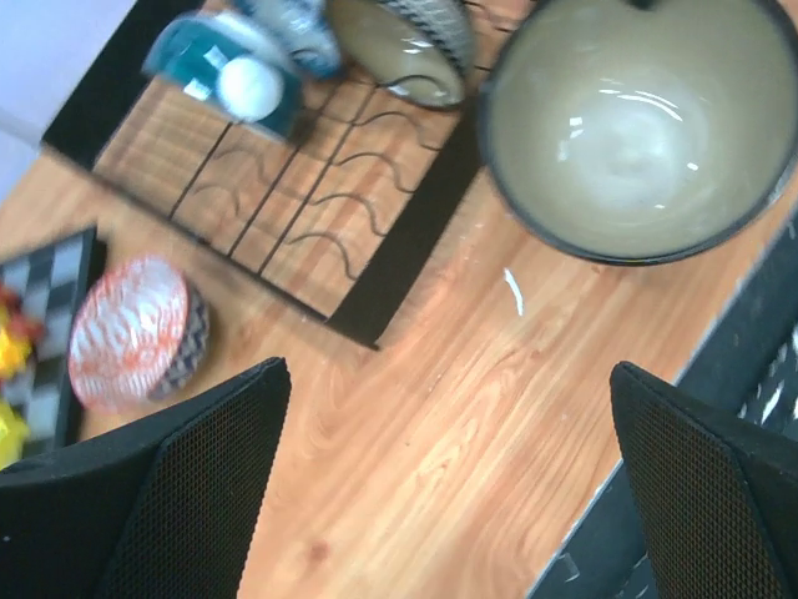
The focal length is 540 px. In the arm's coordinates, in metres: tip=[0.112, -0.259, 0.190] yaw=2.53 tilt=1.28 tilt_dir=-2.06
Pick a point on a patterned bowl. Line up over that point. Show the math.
Patterned bowl: pixel (141, 325)
Where the gripper would land: (568, 451)
Offset right in the image ≈ -0.302 m
Offset up in the image ≈ 0.094 m
Image right, in the arm's axes = (cos(yaw), sin(yaw)) = (cos(2.53), sin(2.53)) = (-0.819, 0.574)
Image up, in the arm's axes = (-sin(yaw), cos(yaw)) = (-0.574, -0.819)
Move = offset right × image right + offset up × image up = -0.302 × (-0.819, 0.574) + 0.094 × (-0.574, -0.819) = (0.193, -0.250) m
Goal = tip + move = (0.112, -0.259) + (0.193, -0.250) = (0.305, -0.509) m
Distance to move = √(0.193² + (-0.250)²) = 0.316 m
Already lined up (within 0.02 m)? 0.316 ≥ 0.02, so no
